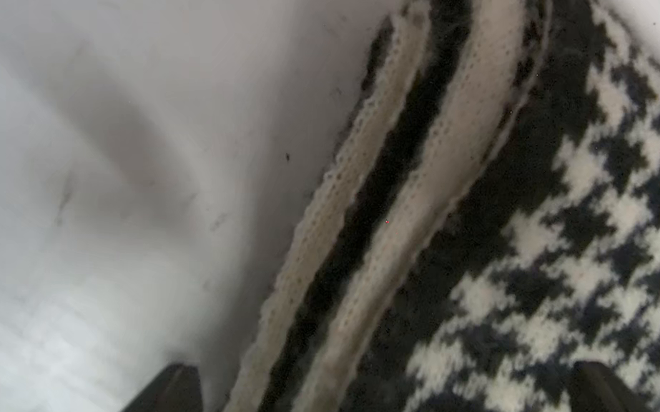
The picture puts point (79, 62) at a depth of 10.5 cm.
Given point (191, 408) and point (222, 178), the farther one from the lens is point (222, 178).
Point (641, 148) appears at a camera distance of 11.9 cm.
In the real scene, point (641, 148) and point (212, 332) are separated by 12.4 cm, point to point.
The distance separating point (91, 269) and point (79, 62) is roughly 4.5 cm.
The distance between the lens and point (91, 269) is 12.3 cm.
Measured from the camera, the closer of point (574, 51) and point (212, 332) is point (574, 51).
